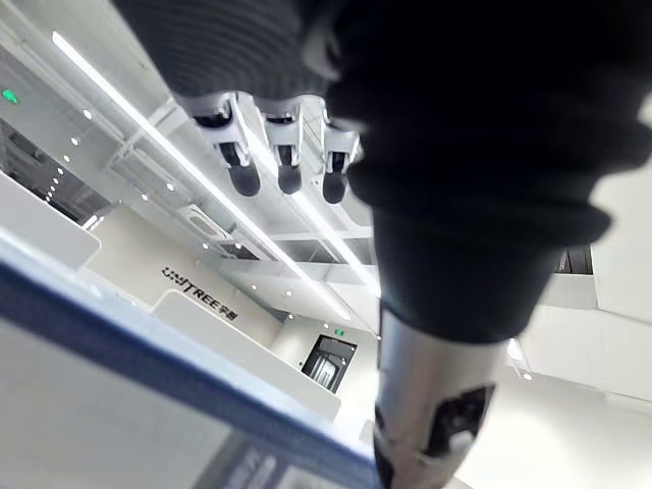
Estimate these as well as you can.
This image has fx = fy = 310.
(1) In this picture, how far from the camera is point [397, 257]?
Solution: ~6 cm
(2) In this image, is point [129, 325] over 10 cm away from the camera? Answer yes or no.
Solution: No
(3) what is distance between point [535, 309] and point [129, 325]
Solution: ~8 cm
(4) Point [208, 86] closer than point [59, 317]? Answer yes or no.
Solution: No
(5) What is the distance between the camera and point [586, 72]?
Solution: ~4 cm
